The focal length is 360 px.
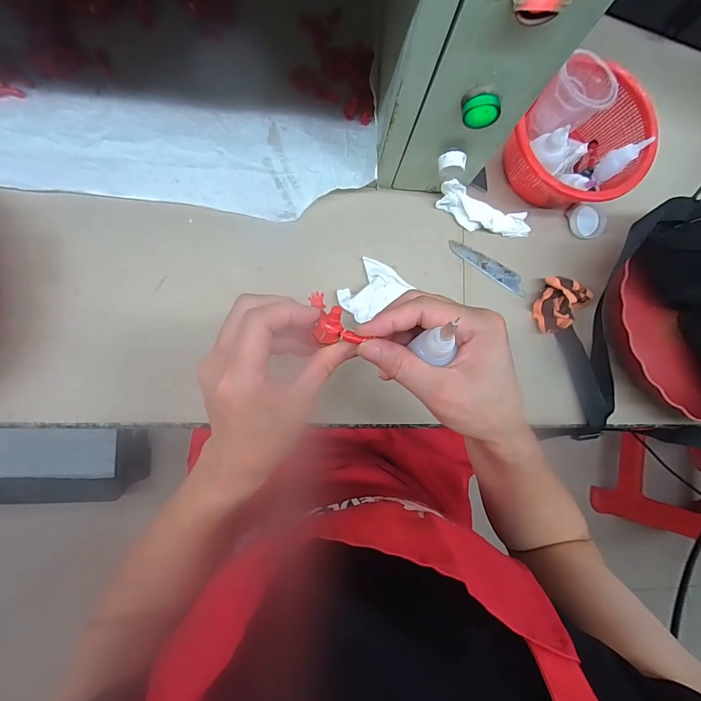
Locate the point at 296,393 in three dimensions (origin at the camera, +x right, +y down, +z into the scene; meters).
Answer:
(-0.033, 0.027, 0.224)

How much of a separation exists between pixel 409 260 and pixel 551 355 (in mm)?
201

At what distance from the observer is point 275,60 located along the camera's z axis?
0.392m

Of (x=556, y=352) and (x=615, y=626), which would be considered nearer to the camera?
(x=615, y=626)

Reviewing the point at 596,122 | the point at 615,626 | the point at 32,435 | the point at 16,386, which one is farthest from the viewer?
the point at 32,435

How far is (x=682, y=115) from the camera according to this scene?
1.750ft

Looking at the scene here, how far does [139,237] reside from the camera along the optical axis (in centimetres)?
38.1

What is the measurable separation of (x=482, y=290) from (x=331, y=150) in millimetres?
227

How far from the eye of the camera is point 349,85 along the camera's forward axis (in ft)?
1.309

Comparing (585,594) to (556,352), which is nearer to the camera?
(585,594)

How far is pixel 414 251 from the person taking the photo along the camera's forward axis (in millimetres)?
415

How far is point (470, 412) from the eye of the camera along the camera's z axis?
0.682ft

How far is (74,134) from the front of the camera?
1.213ft

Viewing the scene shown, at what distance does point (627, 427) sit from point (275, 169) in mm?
493

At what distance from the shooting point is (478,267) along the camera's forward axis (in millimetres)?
420

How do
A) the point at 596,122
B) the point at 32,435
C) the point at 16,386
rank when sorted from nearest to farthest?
the point at 16,386 → the point at 596,122 → the point at 32,435

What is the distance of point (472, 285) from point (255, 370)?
0.997ft

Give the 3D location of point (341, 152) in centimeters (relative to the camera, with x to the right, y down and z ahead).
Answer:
(-1.0, -21.4, 39.2)

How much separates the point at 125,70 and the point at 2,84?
0.117 m

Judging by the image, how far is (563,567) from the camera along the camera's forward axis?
11.90 inches

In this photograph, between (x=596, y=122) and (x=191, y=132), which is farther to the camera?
(x=596, y=122)

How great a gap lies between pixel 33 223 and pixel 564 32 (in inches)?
18.85

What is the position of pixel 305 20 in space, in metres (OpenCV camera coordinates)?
(-0.049, -0.360, 0.396)
